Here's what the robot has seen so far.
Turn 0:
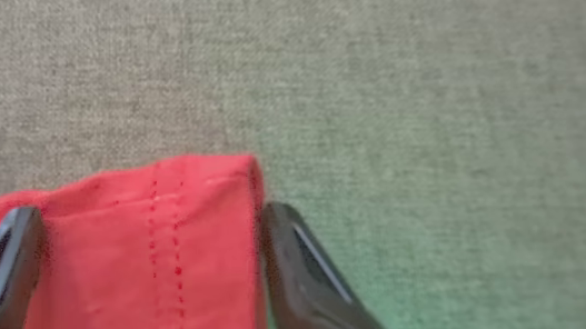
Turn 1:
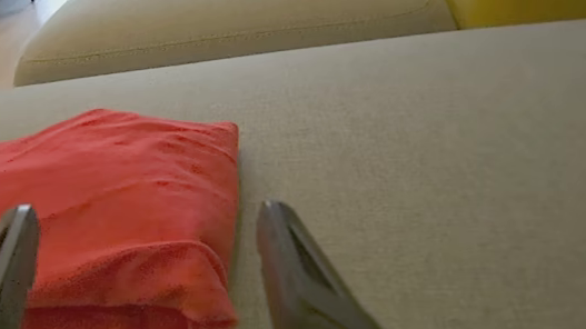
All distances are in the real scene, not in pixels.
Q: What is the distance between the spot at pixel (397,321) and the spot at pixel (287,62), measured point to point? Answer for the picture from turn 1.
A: 25.1 centimetres
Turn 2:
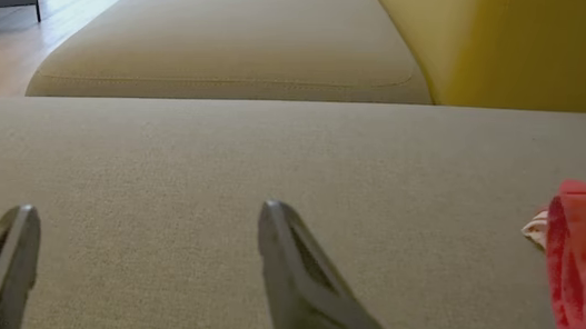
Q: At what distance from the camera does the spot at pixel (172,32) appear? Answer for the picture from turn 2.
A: 82.9 centimetres
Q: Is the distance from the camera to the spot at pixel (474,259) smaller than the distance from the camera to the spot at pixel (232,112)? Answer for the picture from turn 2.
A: yes
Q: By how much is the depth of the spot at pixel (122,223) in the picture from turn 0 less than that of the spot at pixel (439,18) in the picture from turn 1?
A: 58.3 centimetres
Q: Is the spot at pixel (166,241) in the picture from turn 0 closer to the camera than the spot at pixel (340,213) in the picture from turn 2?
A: yes
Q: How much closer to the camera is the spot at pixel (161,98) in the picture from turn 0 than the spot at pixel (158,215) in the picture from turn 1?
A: 9.9 centimetres
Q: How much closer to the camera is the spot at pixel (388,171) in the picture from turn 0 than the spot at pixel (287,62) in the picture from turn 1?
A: 31.4 centimetres
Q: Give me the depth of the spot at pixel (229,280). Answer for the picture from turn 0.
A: 9.7 centimetres
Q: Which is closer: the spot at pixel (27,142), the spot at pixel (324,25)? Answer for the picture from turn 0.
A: the spot at pixel (27,142)
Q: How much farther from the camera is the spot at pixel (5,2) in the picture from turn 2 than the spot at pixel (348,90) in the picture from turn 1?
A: 199.0 centimetres
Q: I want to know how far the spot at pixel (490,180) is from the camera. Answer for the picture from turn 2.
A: 41.3 centimetres
